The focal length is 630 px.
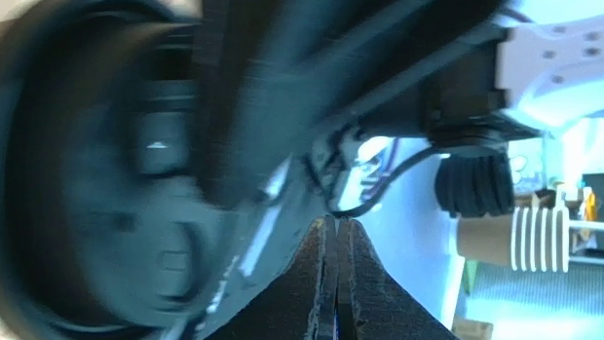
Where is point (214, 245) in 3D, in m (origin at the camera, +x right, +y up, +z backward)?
(-0.022, -0.019, -0.162)

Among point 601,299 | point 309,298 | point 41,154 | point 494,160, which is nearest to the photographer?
point 309,298

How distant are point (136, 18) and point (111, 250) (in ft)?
0.175

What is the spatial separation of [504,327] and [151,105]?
14.650ft

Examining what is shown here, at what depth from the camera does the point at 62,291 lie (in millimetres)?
132

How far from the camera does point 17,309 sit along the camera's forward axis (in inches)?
5.02

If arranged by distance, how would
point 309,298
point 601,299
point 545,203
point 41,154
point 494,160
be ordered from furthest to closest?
point 601,299 → point 545,203 → point 494,160 → point 41,154 → point 309,298

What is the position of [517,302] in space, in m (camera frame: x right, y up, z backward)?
(1.466, -0.898, -4.221)

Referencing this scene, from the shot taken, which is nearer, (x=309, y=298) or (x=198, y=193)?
(x=309, y=298)

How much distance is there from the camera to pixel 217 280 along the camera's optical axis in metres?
0.166

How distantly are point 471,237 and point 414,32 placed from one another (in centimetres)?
79.5

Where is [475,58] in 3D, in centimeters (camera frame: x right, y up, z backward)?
(12.6, 8.0, -44.9)

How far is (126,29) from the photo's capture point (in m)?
0.138

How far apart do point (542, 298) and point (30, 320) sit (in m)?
4.467

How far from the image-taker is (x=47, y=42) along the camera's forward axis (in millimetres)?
129

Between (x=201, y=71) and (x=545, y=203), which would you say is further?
(x=545, y=203)

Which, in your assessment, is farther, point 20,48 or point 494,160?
point 494,160

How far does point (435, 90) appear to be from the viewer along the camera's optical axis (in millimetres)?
474

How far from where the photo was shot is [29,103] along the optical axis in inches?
4.91

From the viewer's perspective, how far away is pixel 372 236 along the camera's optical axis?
600mm

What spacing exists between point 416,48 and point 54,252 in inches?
3.42

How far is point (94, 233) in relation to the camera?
0.419 feet

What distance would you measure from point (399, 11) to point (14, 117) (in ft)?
0.252
